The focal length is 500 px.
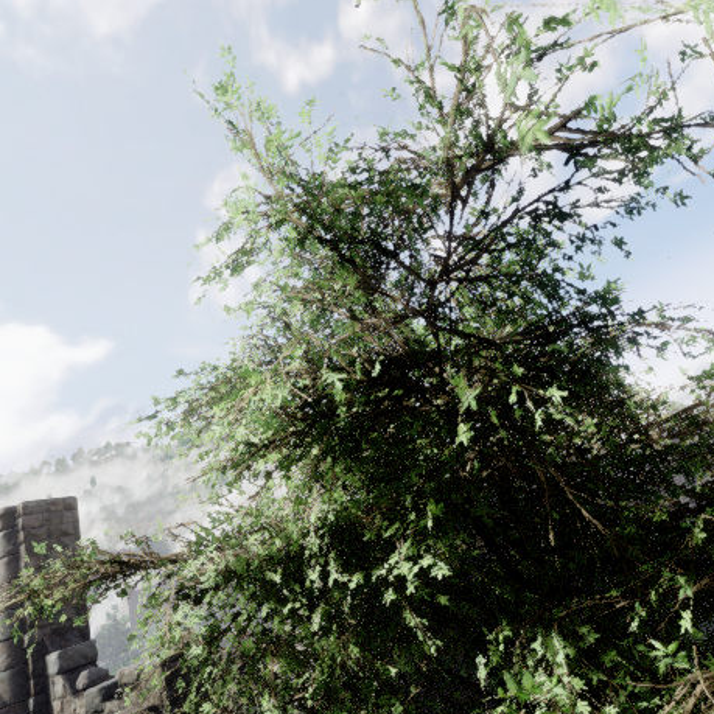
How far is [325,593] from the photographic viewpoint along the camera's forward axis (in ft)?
13.2

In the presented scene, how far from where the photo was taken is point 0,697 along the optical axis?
1225 centimetres

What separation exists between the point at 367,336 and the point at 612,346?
1.43 meters

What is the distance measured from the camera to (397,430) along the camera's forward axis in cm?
297

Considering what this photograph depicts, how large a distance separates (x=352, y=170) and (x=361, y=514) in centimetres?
292

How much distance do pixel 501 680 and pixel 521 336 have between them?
4642 millimetres

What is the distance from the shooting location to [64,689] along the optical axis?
39.1 ft

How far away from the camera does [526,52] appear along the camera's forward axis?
1.10 meters

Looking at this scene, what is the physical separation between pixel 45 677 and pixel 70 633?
94 cm

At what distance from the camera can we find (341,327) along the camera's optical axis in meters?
2.63

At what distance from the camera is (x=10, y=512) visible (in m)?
13.6

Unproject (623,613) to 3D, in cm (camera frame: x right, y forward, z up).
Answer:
(195, 345, -185)

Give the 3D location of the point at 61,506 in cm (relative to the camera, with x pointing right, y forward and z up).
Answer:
(-762, 1420, -388)

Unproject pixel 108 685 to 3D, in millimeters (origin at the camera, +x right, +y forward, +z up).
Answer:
(-5087, 11256, -6840)

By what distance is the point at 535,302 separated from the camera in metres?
2.82

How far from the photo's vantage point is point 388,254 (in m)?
2.51
